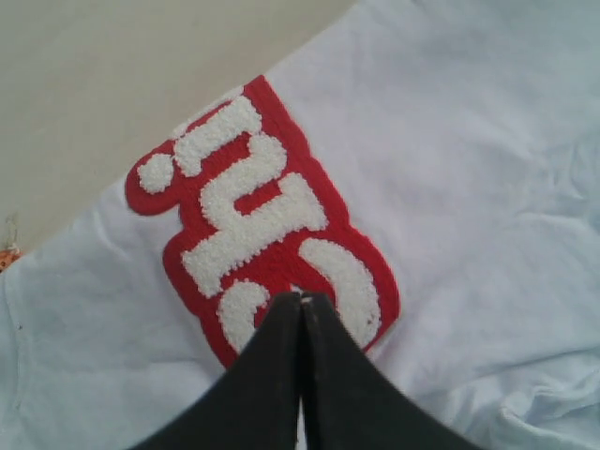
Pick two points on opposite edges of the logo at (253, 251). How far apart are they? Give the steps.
Real span ≈ 8.7 cm
Edge pixels: (181, 299), (340, 195)
Span in pixels = sqrt((340 - 181)^2 + (299 - 195)^2) = 190 px
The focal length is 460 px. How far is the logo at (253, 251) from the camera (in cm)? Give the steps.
Depth = focal length * real span / span in pixels = 460 * 8.7 / 190 = 21.1 cm
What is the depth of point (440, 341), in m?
0.201
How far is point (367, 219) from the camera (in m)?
0.205
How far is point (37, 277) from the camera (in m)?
0.253
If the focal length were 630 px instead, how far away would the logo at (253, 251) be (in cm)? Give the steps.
Depth = focal length * real span / span in pixels = 630 * 8.7 / 190 = 28.8 cm
